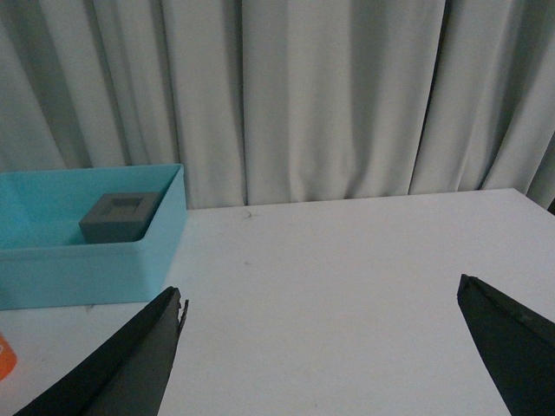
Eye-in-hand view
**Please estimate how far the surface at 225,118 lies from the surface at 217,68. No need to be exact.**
0.08 metres.

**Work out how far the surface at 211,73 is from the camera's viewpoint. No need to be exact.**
0.53 metres.

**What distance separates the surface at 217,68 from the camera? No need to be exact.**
0.53 metres.

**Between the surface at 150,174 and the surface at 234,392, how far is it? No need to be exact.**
0.40 metres.

